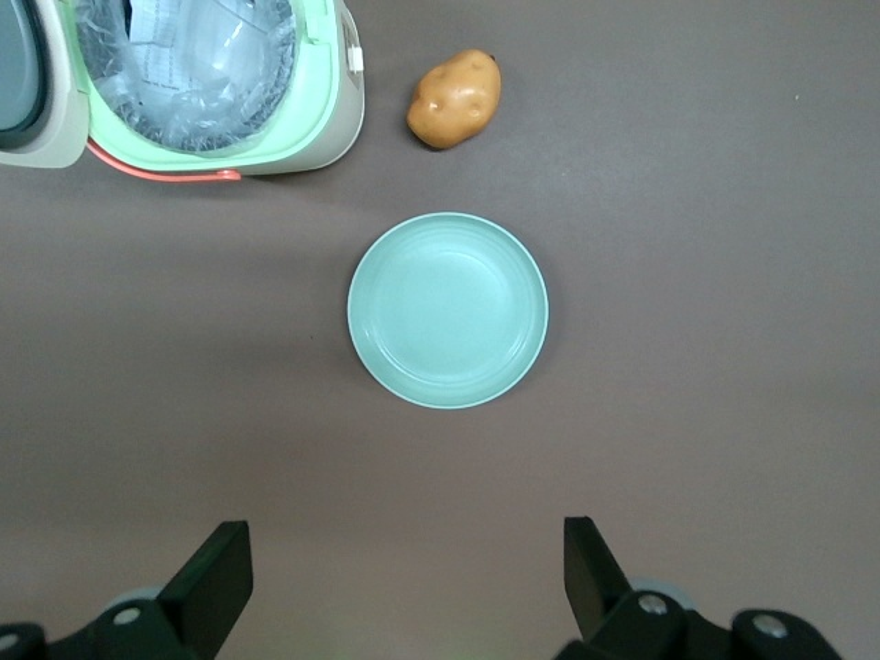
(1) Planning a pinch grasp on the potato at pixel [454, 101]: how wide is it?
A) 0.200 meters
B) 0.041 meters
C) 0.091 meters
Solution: C) 0.091 meters
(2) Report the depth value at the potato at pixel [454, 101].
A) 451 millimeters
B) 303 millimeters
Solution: A) 451 millimeters
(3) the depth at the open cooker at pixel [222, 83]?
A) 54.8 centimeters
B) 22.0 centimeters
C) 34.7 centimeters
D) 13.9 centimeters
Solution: C) 34.7 centimeters
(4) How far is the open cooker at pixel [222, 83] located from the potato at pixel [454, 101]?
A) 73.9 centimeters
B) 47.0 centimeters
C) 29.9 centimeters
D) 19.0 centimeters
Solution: D) 19.0 centimeters
